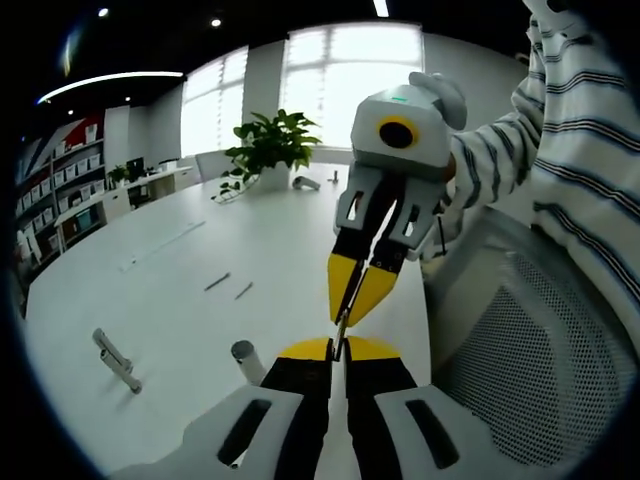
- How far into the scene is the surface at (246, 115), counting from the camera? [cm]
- 245.4 cm
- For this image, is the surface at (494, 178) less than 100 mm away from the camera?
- nope
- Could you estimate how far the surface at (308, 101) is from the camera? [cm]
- 224.0 cm
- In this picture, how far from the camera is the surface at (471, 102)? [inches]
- 61.4 in
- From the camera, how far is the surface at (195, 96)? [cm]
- 260.5 cm
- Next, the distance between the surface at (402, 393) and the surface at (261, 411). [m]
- 0.046 m
